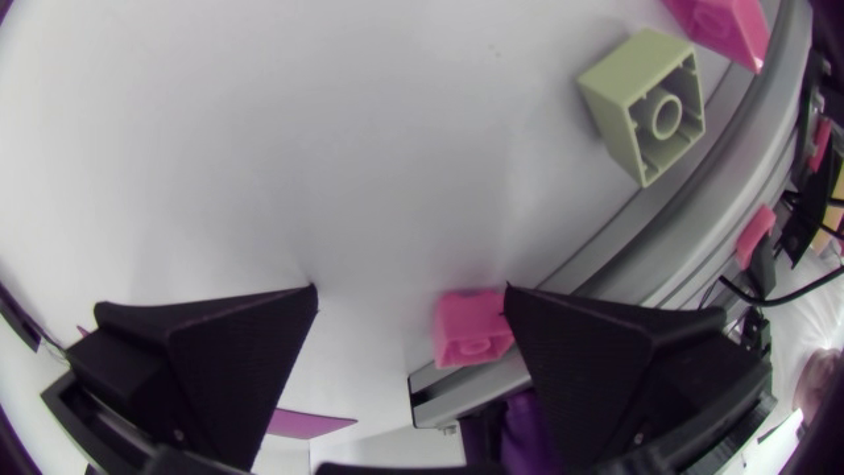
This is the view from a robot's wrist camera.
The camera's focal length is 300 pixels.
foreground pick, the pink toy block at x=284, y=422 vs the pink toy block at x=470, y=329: the pink toy block at x=470, y=329
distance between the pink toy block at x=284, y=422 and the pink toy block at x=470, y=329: 34.4 cm
